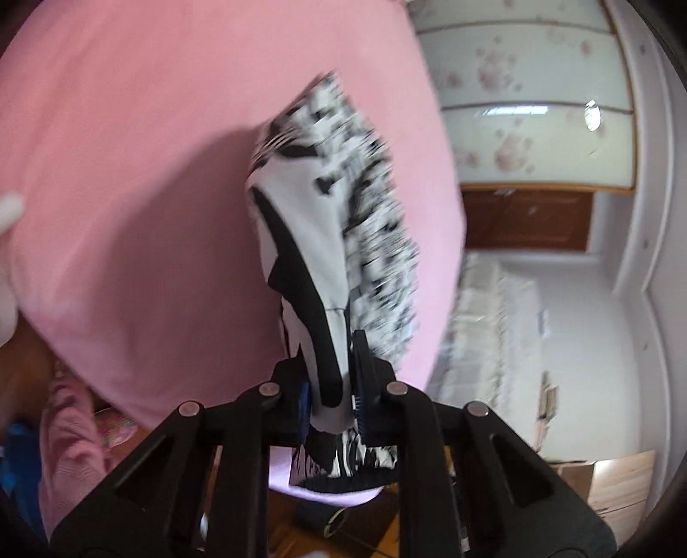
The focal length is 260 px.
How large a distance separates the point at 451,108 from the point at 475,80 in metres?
0.369

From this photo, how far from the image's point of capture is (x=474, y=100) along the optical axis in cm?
167.3

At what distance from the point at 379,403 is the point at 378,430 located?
1.0 centimetres

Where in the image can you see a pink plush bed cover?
[129, 171]

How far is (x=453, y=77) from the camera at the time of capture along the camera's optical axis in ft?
5.311

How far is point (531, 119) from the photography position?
1509 mm

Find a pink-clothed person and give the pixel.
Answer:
(68, 450)

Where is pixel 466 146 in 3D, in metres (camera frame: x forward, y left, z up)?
(1.986, -1.165, 1.231)

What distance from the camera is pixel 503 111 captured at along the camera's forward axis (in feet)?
5.274

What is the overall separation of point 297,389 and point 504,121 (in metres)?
2.576

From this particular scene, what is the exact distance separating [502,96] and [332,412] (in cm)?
257.5

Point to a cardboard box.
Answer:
(618, 484)

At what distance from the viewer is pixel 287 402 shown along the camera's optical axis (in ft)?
0.254

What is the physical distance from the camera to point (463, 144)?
1.986 meters

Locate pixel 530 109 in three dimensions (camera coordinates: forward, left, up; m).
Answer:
(1.455, -1.646, 1.471)

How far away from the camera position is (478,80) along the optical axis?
1.536m

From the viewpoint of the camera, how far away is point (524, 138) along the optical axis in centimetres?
165.6
